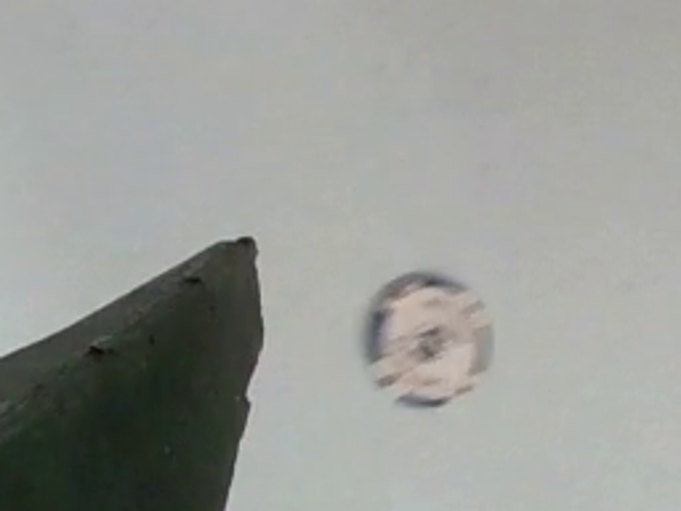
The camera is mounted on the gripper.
Operator: which of pixel (158, 419) and pixel (442, 110) does the camera see from farther away
Tell me briefly.
Robot: The farther one is pixel (442, 110).
Operator: I need to know which of pixel (97, 453) and pixel (530, 6) is farther from the camera. Tell me briefly.
Robot: Pixel (530, 6) is the farther one.
Operator: Say which is more distant from the camera: pixel (25, 134) or pixel (541, 166). Tell me briefly.
Robot: I'd go with pixel (541, 166).
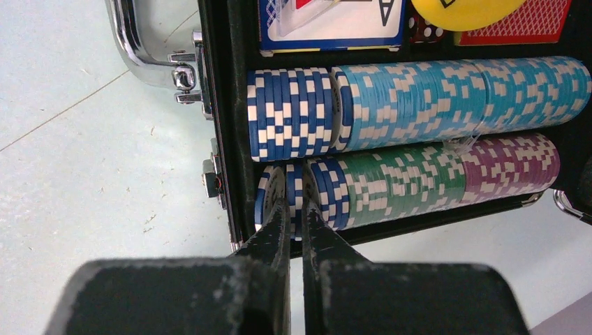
Operator: which of pixel (352, 234) and pixel (374, 20) does the camera see from farther away
Tell me briefly.
Robot: The farther one is pixel (352, 234).
Operator: I need to know which of pixel (77, 118) and pixel (460, 195) is farther from the camera. Tell me briefly.
Robot: Pixel (460, 195) is the farther one.
Operator: Say which is more distant from the camera: pixel (519, 192) or pixel (75, 56). Tell me briefly.
Robot: I'd go with pixel (519, 192).
